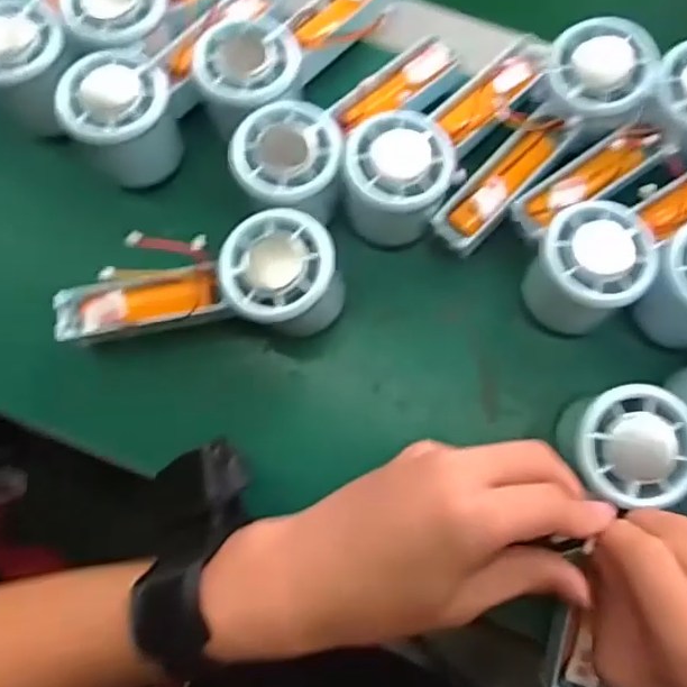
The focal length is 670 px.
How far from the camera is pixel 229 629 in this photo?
0.929 feet

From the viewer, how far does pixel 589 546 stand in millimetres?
293

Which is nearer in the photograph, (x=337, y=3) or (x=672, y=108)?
(x=672, y=108)

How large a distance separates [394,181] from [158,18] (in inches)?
6.76

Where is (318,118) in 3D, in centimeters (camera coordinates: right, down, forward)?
(-1.3, -12.3, 35.7)

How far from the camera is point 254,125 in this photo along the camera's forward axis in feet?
1.16

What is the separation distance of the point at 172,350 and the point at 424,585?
0.21 meters

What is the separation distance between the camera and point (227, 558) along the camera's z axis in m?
0.30

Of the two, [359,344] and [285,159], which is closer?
[285,159]

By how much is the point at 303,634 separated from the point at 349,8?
1.112 ft

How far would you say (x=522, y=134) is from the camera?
364 mm

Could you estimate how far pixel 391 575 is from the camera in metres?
0.26

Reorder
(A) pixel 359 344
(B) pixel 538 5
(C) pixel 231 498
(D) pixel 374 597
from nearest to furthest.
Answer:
(D) pixel 374 597
(C) pixel 231 498
(A) pixel 359 344
(B) pixel 538 5

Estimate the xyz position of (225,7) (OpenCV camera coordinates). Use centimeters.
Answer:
(-7.1, -20.4, 39.8)

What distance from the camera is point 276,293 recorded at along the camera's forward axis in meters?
0.34

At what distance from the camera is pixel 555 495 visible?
271 mm

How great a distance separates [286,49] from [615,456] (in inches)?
10.93

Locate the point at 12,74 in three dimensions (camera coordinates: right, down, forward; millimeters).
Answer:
(-181, -149, 373)

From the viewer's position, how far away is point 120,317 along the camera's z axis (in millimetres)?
368

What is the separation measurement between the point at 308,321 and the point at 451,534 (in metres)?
0.16

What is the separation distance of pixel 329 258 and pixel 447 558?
0.502 ft

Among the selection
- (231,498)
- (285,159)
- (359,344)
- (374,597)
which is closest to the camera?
(374,597)

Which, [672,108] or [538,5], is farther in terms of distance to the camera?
[538,5]
